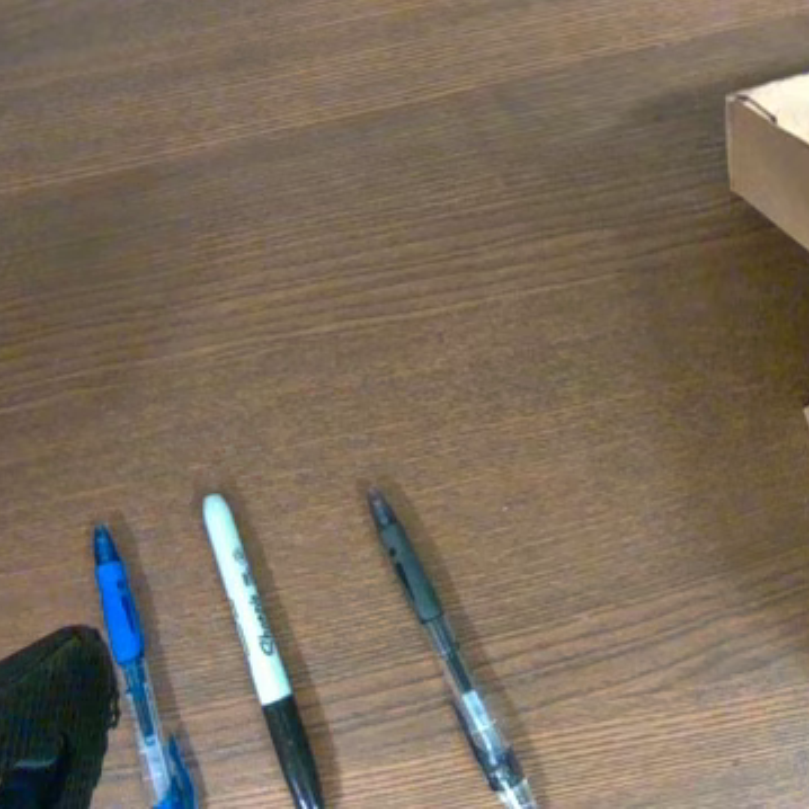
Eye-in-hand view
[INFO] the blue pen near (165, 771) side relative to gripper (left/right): Left.
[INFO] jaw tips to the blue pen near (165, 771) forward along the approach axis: 0.12 m.
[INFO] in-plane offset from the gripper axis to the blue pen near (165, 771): Left by 0.12 m and down by 0.18 m.
